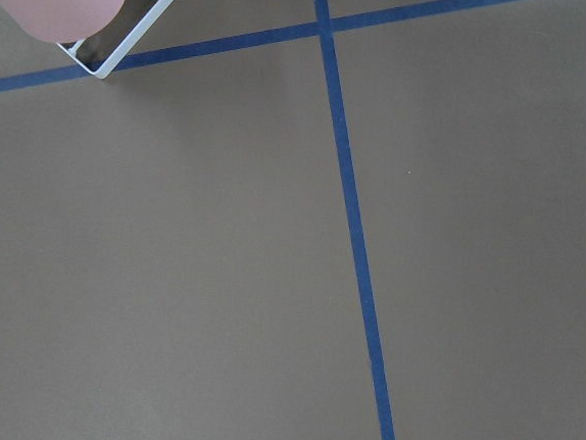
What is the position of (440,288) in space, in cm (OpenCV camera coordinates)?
(11.0, 5.1, 35.6)

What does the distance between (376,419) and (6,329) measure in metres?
0.293

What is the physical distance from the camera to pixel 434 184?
0.353 m

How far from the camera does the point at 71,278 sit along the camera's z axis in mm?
359

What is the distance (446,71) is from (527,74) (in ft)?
0.190

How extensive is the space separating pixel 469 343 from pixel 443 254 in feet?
0.229

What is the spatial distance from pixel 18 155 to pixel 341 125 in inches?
9.62

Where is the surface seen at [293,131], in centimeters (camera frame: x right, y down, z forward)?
(0.0, -6.6, 35.2)

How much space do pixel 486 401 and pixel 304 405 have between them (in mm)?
137

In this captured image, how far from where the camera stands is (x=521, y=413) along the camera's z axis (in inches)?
14.14

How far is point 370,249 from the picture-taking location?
35.6cm

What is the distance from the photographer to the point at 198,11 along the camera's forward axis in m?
0.349

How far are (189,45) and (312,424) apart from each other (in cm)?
29.9

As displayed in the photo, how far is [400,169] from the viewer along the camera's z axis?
35.3 cm

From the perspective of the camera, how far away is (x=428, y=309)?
1.171ft

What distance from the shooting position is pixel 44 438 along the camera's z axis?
14.35 inches

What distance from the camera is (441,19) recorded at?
0.348 m

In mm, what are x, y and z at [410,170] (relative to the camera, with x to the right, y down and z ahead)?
(87, -36, 353)
